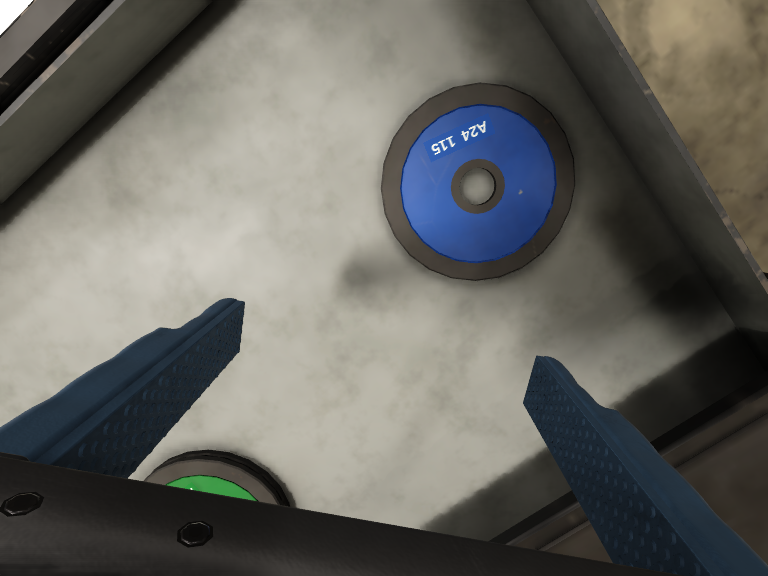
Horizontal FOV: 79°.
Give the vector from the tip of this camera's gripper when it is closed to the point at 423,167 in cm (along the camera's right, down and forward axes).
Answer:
(2.2, -10.0, 6.7)

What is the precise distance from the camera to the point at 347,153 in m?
0.278

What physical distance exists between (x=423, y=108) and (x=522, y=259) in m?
0.107

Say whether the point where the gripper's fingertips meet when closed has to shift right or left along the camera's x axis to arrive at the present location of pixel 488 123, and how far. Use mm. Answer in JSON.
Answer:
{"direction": "right", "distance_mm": 58}

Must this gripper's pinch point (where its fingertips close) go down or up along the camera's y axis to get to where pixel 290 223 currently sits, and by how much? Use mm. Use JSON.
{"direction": "up", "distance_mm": 69}

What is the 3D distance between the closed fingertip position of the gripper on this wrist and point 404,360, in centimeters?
10.6

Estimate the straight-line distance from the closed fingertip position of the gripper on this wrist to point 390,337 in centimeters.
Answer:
10.0

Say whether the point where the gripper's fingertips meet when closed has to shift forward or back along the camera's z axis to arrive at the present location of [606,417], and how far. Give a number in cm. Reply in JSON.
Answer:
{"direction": "back", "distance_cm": 5.4}

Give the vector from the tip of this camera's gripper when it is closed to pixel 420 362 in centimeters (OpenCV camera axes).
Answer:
(2.3, 2.1, 10.3)

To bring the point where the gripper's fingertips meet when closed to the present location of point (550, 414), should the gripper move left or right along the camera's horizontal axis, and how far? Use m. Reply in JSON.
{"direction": "right", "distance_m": 0.063}

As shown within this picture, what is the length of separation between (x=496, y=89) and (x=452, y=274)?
0.109 m

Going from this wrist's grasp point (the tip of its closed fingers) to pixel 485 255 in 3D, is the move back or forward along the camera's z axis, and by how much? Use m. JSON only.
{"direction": "forward", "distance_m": 0.078}

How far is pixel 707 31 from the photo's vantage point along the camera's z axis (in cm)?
109.8

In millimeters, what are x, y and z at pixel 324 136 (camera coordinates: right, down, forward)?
(-35, -90, 276)

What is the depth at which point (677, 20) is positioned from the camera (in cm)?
109.4

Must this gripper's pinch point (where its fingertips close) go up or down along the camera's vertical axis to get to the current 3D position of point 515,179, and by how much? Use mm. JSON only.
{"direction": "up", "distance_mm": 93}

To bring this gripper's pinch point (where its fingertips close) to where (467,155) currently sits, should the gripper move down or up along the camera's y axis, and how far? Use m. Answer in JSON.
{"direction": "up", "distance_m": 0.106}

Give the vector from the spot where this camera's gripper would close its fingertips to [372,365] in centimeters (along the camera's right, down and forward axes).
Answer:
(-0.9, 2.3, 10.4)

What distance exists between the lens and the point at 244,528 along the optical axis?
0.067 metres

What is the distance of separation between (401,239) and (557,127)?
110 mm
